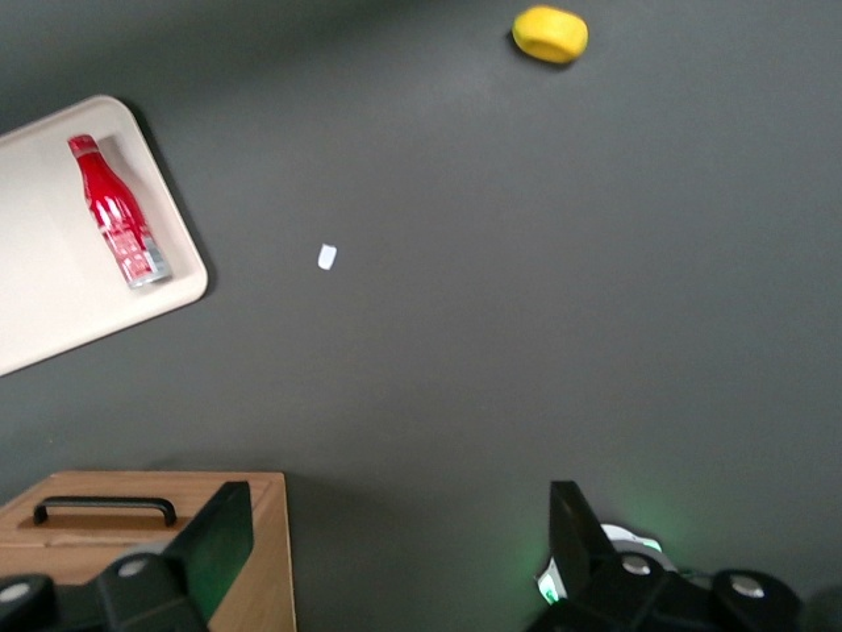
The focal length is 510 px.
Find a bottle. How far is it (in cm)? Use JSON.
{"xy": [115, 210], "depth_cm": 61.3}
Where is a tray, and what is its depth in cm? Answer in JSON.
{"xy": [66, 295], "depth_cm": 67.3}
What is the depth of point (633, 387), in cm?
70.3
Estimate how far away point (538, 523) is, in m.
0.750
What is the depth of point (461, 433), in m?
0.717
